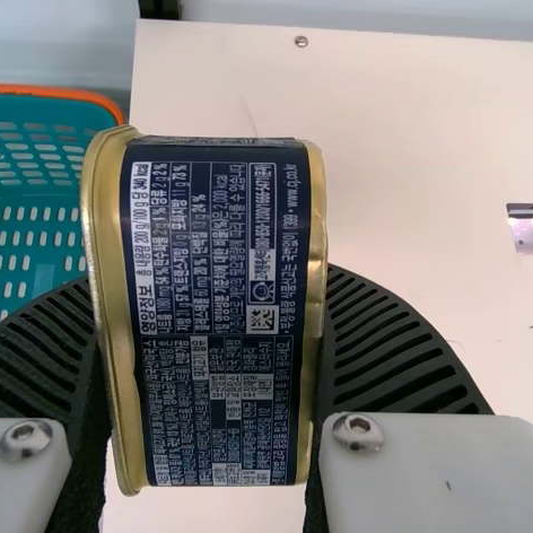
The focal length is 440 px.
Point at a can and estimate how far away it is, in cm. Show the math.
Location: (213, 305)
Edge pixels: (94, 312), (325, 305)
Size in the image = sqrt((325 - 94)^2 + (312 - 305)^2) = 231 px
True size: about 4.9 cm
Depth = focal length * true size / size in the image = 440 * 4.9 / 231 = 9.3 cm
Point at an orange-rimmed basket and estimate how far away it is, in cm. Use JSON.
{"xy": [0, 88], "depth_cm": 46.7}
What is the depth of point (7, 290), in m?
0.574
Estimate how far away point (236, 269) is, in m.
0.092
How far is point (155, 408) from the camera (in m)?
0.102
